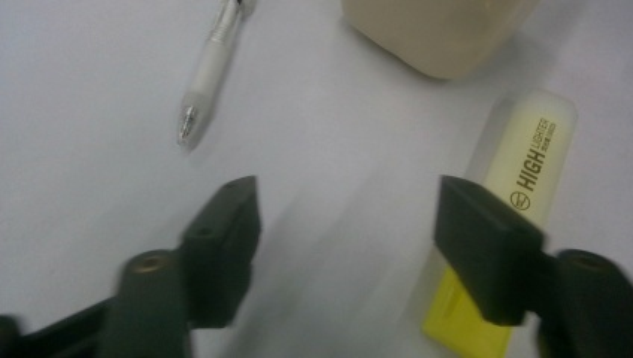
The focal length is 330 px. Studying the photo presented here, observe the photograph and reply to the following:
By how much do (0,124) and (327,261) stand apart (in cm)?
15.1

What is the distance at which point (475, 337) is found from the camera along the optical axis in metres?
0.102

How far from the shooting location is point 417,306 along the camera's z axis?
0.115 meters

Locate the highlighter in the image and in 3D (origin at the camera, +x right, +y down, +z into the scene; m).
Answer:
[515,185], at (0.076, 0.002, 0.123)

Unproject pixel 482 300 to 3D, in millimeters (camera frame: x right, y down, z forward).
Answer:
(38, 28, 73)

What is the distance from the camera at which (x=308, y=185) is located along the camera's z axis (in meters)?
0.134

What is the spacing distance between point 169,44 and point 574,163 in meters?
0.202

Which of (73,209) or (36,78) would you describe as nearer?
(73,209)

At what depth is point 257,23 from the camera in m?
0.175

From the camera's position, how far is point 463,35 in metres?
0.130

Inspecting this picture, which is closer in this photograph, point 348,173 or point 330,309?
point 330,309

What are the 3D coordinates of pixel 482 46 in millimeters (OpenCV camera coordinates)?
(70, -56, 136)

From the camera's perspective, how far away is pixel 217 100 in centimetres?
15.0

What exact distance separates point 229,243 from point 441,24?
0.119 m

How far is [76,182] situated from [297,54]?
11.4 cm

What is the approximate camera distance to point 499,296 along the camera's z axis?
0.069m

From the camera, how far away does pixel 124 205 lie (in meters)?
0.126

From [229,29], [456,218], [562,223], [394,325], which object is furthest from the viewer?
[229,29]
